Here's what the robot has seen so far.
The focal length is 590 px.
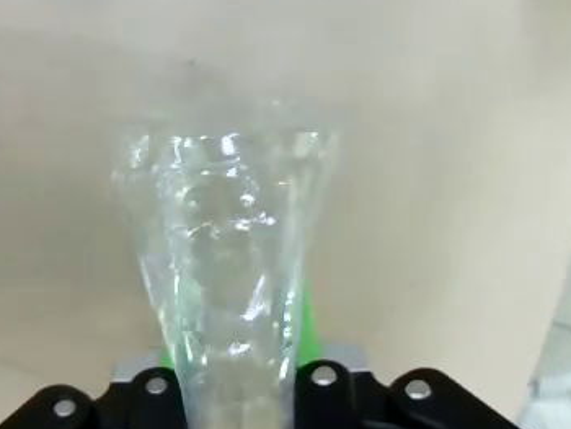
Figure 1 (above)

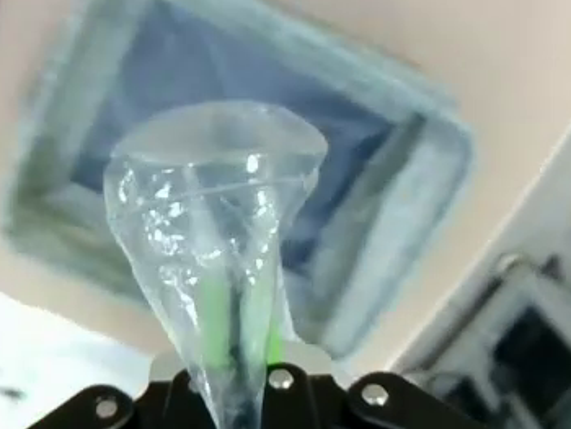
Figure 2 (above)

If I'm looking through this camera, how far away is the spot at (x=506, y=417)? 145.8 cm
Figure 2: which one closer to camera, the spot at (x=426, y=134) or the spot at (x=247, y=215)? The spot at (x=247, y=215)
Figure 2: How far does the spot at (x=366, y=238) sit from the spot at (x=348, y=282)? 3.8 cm
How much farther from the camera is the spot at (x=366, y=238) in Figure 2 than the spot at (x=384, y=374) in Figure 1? 23.9 cm
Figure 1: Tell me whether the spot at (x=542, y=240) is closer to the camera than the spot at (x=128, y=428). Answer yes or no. No
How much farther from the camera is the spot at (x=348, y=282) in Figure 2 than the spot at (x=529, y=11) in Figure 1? 28.7 cm
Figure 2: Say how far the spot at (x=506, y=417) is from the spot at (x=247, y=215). 156.4 cm
